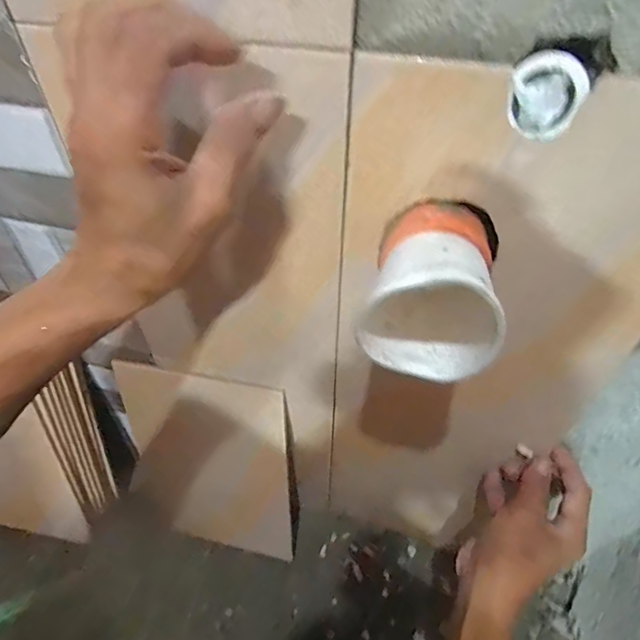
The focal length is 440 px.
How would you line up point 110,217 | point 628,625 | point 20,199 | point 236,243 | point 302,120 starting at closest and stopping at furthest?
1. point 110,217
2. point 302,120
3. point 236,243
4. point 20,199
5. point 628,625

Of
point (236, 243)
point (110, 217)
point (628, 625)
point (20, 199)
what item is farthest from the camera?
point (628, 625)

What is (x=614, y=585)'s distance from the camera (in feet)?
1.585

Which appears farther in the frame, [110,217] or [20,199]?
[20,199]

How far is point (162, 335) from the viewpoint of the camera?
0.438 m

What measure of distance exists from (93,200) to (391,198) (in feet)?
0.525

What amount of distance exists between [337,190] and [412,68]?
79 millimetres

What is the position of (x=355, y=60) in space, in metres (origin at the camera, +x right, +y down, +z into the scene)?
(0.018, -0.128, 0.219)

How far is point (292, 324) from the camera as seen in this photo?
360 millimetres

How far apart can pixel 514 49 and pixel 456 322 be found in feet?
0.489

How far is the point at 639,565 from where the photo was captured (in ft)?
1.470

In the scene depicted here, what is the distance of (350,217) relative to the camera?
0.282m

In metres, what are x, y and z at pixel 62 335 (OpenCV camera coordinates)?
(-0.127, 0.008, 0.219)

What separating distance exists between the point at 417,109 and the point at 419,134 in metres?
0.013

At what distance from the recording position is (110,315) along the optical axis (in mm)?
219

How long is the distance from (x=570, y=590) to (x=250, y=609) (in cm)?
40.8

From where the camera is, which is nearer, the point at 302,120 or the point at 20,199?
the point at 302,120

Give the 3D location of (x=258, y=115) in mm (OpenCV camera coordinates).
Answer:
(-29, -97, 210)

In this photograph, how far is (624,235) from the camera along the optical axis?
243 mm

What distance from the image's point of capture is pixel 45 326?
21.4cm

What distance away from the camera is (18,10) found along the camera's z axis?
250 mm

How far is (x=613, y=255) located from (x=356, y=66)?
0.578 ft

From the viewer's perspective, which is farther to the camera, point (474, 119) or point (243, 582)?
point (243, 582)
